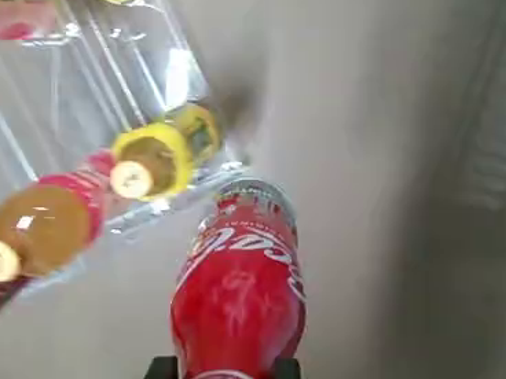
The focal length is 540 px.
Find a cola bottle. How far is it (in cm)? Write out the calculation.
Location: (233, 308)
Edge pixels: (175, 342), (298, 343)
Span in the image = sqrt((298 - 175)^2 + (343 - 342)^2) = 123 px
True span: about 4.2 cm
Distance from the camera = focal length * true span / span in the image = 540 * 4.2 / 123 = 18.4 cm
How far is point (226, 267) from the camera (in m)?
0.192
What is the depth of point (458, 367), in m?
0.660
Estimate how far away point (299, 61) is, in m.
0.566
